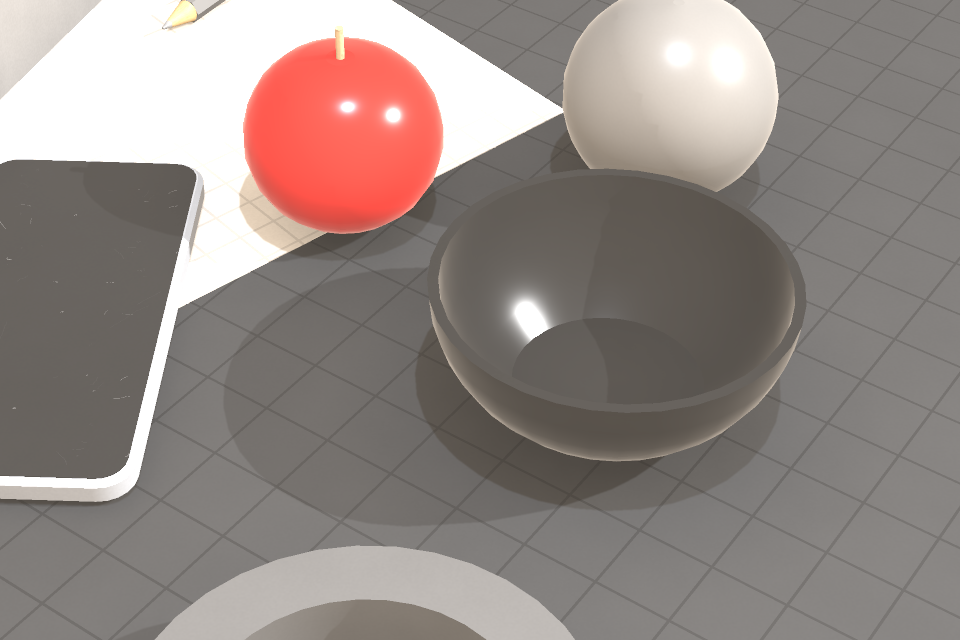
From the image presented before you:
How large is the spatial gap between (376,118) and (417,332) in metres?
0.063

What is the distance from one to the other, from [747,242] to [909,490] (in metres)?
0.082

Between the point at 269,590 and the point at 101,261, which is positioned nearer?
the point at 269,590

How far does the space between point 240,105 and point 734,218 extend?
0.624ft

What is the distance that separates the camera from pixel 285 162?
0.535 metres

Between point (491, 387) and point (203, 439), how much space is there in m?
0.087

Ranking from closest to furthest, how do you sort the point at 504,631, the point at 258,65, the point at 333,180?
the point at 504,631 → the point at 333,180 → the point at 258,65

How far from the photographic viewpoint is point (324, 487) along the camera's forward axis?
1.600ft

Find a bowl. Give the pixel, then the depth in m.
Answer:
(615, 310), 0.535 m

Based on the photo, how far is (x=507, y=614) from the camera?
1.394 feet

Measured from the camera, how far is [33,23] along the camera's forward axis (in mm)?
629

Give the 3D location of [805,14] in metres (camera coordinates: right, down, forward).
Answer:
(0.119, -0.112, 0.670)

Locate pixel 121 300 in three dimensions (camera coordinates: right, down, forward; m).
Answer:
(-0.104, -0.006, 0.530)

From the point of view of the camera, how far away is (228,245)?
56.3 centimetres

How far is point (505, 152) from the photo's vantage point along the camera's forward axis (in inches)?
23.74

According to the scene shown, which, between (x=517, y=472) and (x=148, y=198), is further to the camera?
(x=148, y=198)

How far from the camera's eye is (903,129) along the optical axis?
2.022 feet

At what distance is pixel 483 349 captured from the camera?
0.512 m
